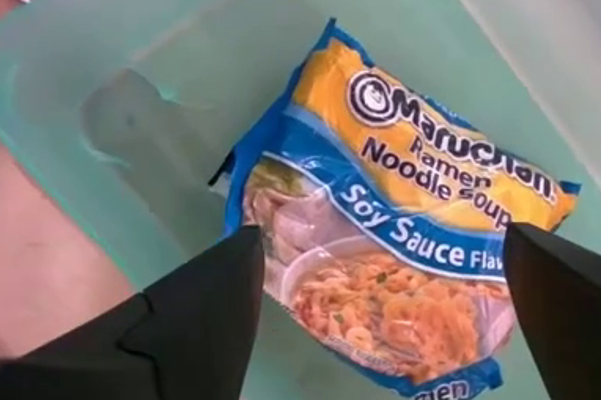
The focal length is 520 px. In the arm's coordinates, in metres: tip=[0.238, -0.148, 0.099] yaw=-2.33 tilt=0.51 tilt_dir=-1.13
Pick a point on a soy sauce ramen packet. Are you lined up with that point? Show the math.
Soy sauce ramen packet: at (395, 255)
Spot straight below the gripper: (338, 243)
Error right in the image: about 0.021 m
Error up in the image: about -0.005 m
Image right, in the arm's axes = (cos(yaw), sin(yaw)) = (cos(-2.33), sin(-2.33)) = (-0.688, -0.725)
Image up, in the arm's axes = (-sin(yaw), cos(yaw)) = (0.725, -0.688)
Move = error right * image right + error up * image up = 0.021 * (-0.688, -0.725) + (-0.005) * (0.725, -0.688) = (-0.018, -0.012) m
Goal = tip + move = (0.238, -0.148) + (-0.018, -0.012) = (0.220, -0.160) m
Distance to move = sqrt((-0.018)^2 + (-0.012)^2) = 0.022 m
Lined up (within 0.02 m)? 0.022 >= 0.02, so no
